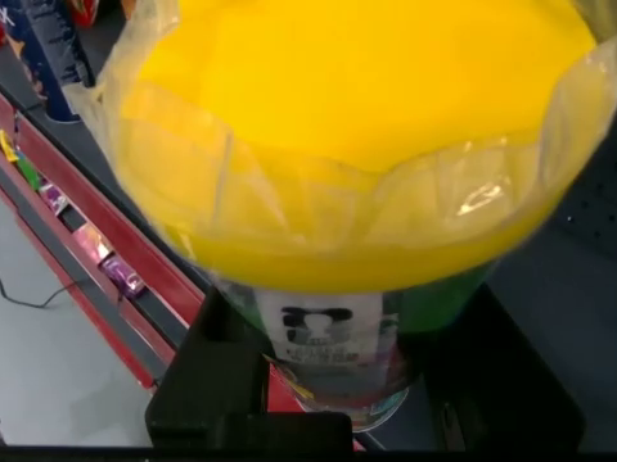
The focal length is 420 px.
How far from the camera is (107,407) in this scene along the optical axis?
3.764 ft

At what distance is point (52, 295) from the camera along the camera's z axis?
1.352 metres

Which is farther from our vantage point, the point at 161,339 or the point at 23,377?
the point at 23,377

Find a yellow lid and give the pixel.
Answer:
(359, 128)

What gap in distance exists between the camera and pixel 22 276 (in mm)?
1396

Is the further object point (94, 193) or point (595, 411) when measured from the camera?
point (94, 193)

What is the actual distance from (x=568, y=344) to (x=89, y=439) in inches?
47.13

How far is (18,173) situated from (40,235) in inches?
17.78

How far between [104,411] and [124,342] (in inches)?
7.54

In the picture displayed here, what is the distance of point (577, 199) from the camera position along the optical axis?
397 mm

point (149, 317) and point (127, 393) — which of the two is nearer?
point (149, 317)

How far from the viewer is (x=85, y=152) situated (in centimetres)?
46.1

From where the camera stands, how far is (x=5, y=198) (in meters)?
1.498

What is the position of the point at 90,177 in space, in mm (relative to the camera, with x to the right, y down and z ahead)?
(-227, -55, 438)

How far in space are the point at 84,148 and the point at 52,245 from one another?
42.60 inches

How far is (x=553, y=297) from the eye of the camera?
1.212ft

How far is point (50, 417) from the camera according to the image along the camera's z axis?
114.7 centimetres

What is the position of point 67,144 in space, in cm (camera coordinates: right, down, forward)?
(-26.9, -9.7, 47.0)
